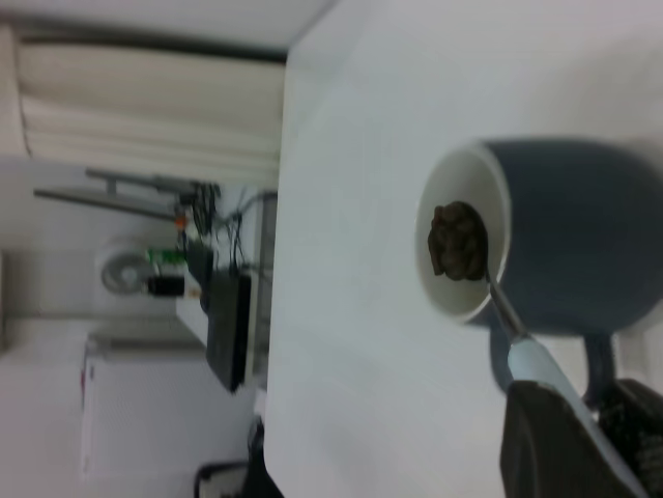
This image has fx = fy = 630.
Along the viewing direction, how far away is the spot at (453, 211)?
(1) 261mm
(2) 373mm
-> 1
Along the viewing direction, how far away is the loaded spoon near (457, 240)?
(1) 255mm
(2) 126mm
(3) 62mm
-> 1
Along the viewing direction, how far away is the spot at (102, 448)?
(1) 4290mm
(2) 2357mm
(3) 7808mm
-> 2
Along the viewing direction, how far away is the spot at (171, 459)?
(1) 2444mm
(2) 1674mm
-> 1
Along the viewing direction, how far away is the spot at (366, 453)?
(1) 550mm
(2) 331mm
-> 1
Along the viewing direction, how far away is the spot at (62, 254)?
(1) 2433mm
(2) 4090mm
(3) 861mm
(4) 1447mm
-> 1
